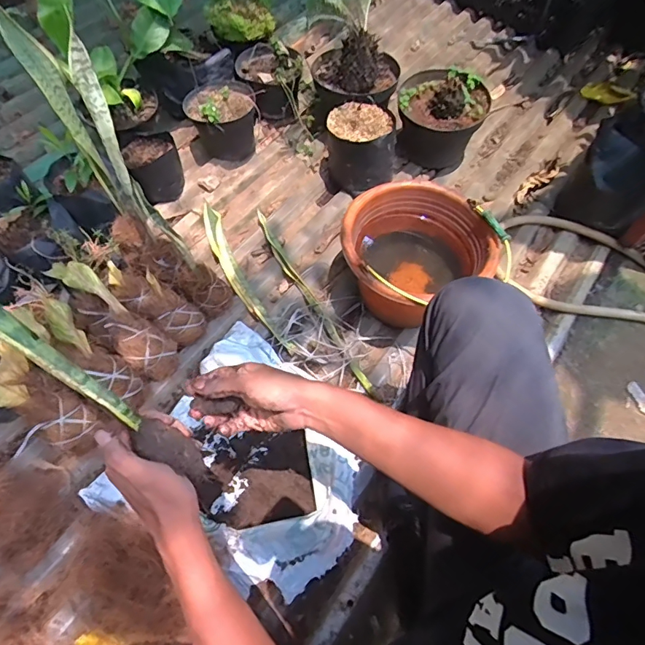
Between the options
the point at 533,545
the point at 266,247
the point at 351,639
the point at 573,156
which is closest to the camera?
the point at 533,545

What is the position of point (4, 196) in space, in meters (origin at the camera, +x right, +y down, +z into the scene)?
(-0.635, -0.252, 0.898)

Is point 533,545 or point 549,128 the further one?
point 549,128

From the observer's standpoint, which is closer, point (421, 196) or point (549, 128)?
point (421, 196)

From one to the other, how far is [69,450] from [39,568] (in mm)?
179

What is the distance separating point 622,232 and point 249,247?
3.127 ft

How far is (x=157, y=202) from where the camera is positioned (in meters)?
1.037

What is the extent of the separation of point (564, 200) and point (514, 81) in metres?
0.605

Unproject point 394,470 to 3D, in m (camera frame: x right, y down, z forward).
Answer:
(0.072, 0.147, 0.445)

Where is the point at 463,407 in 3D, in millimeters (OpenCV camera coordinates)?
(142, 85, 448)

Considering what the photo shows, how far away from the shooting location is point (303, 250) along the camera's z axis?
101.3 cm

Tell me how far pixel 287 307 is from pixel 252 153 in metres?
0.510

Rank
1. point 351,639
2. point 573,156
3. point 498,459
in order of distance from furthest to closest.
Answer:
point 573,156
point 351,639
point 498,459

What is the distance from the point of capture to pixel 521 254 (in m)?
1.020

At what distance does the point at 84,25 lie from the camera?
4.239 feet

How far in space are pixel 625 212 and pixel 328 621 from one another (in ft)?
3.562

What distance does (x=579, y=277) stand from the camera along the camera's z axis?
0.996 metres

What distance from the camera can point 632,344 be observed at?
0.895m

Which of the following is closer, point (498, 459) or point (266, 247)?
point (498, 459)

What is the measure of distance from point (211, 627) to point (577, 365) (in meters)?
0.796

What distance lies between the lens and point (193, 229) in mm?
1049

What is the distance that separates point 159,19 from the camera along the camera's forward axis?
96.6 cm

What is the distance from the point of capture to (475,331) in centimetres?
43.2
